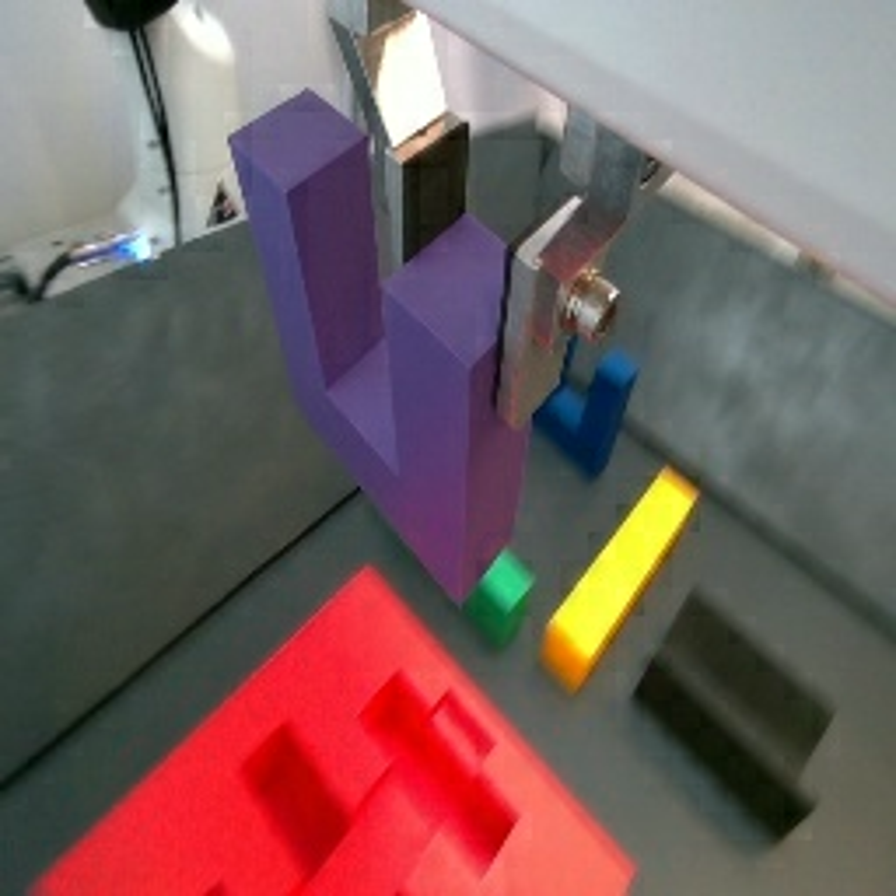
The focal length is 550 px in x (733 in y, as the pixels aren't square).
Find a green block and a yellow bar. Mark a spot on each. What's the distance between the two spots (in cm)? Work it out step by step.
Green block: pixel (498, 603), depth ≈ 42.7 cm
Yellow bar: pixel (582, 628), depth ≈ 42.8 cm
Difference in the image plane ≈ 6.8 cm
Depth difference = 42.8 - 42.7 = 0.1 cm
Distance = √(difference in the image plane² + depth difference²) = √(6.8² + 0.1²) = 6.8 cm
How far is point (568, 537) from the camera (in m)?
0.531
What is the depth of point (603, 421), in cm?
54.1
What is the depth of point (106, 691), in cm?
38.6
